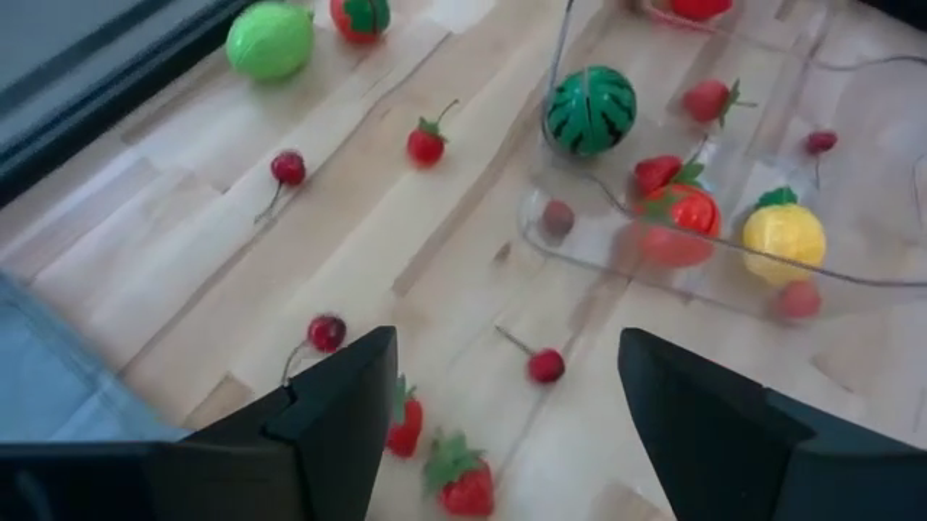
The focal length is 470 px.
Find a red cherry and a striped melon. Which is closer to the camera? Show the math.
Red cherry: pixel (326, 332), depth ≈ 27.3 cm
Striped melon: pixel (594, 100), depth ≈ 31.1 cm
Comparison: 27.3 < 31.1
Answer: red cherry
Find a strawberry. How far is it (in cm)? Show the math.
Location: (458, 472)
Endpoints: (425, 473), (491, 473)
Span in the image = 491 - 425 = 66 px
Real span ≈ 3.7 cm
Depth = focal length * real span / span in the image = 470 * 3.7 / 66 = 26.3 cm
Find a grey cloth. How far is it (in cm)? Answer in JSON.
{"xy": [68, 403], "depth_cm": 24.6}
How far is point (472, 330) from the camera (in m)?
0.30
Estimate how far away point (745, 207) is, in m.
0.36
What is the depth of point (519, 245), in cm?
32.9
